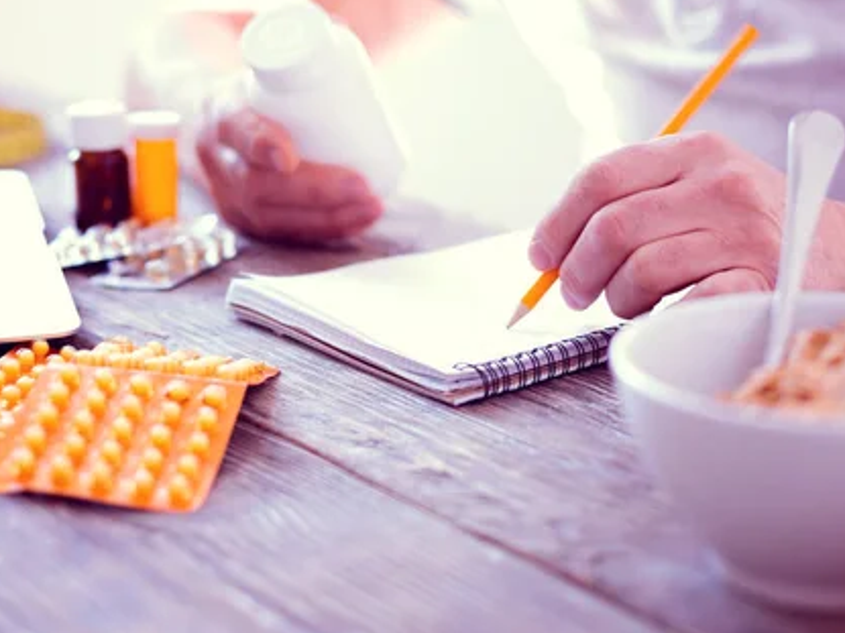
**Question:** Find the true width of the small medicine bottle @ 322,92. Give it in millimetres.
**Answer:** ~50 mm

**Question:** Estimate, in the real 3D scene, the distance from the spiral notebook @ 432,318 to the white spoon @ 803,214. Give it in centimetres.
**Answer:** ~20.2 cm

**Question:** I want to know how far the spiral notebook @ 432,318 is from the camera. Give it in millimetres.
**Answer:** ~911 mm

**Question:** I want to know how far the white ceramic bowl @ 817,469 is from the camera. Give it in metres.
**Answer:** ~0.642 m

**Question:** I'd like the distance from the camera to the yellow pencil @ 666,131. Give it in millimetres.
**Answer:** ~969 mm

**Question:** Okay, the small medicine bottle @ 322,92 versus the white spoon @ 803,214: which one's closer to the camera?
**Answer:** the white spoon

